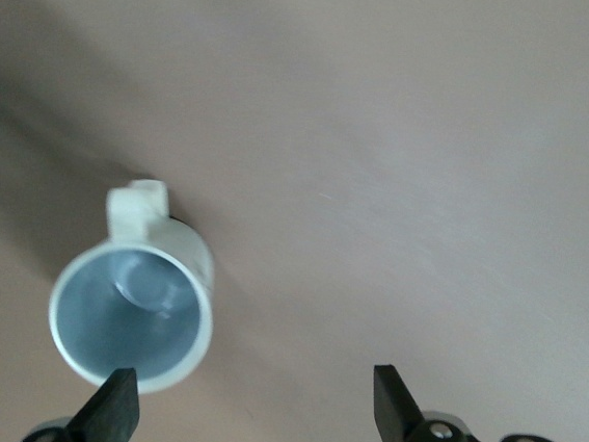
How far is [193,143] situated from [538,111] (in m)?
0.266

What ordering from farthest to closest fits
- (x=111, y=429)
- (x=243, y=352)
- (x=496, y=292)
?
1. (x=496, y=292)
2. (x=243, y=352)
3. (x=111, y=429)

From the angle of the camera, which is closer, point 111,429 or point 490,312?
point 111,429

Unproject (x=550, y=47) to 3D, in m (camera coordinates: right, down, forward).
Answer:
(0.193, -0.131, 0.308)

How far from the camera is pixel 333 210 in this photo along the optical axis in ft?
1.013

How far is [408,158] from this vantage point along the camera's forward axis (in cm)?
30.9

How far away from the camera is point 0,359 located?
0.960 feet

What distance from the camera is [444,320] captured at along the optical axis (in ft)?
1.126

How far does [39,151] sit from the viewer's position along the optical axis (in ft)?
0.882

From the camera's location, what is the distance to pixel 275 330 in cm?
32.1

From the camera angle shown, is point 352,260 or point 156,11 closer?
point 156,11

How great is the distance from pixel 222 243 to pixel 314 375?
137 millimetres

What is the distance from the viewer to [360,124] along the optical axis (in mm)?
298

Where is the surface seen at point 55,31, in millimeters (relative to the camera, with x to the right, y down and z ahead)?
(-156, -123, 257)

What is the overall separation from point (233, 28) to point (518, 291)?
0.313 meters

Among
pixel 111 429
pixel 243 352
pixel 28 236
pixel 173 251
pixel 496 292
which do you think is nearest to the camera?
pixel 111 429

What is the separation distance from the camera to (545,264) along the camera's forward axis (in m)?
0.347

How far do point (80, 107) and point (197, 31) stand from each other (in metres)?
0.094

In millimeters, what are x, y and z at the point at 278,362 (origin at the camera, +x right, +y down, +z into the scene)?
(-13, 116, 327)

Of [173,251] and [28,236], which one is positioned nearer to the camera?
[173,251]

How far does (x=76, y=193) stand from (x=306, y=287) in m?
0.183

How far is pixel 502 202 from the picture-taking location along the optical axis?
0.329m

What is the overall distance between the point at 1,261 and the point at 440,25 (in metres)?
0.358
